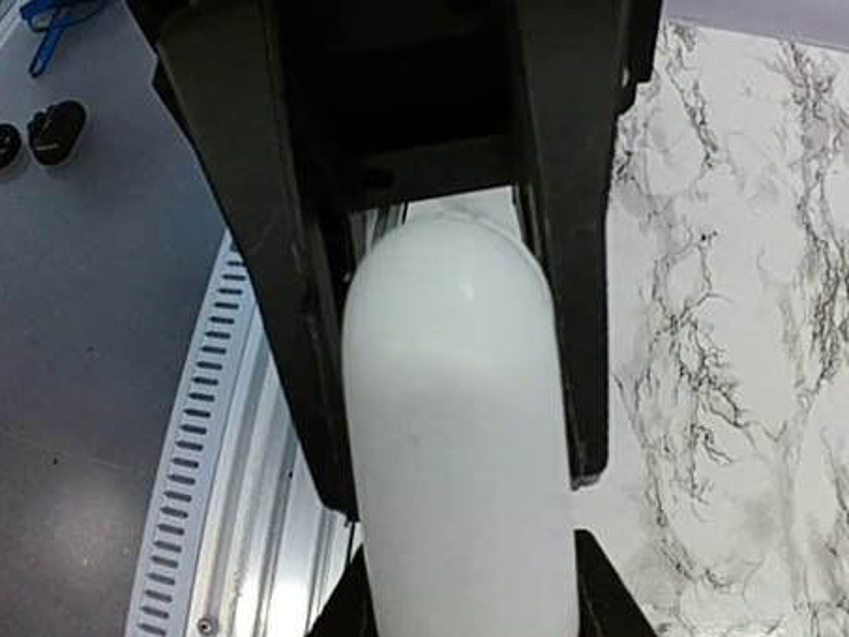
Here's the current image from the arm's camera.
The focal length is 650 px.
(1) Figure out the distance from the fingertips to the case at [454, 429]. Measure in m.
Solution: 0.044 meters.
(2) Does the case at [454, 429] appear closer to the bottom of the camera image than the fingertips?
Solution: No.
